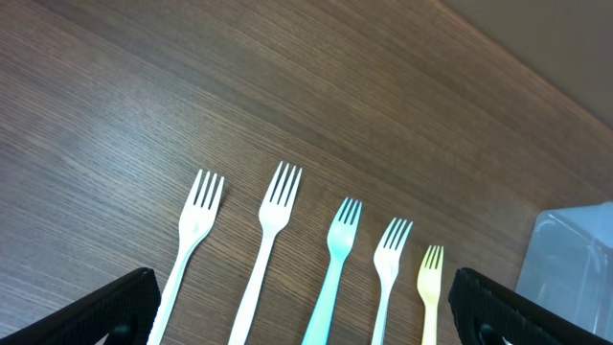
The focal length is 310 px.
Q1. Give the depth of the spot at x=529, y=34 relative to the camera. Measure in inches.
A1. 14.6 in

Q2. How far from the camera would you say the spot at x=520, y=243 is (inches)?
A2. 13.6 in

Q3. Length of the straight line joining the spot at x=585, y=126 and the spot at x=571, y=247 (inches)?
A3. 7.0 in

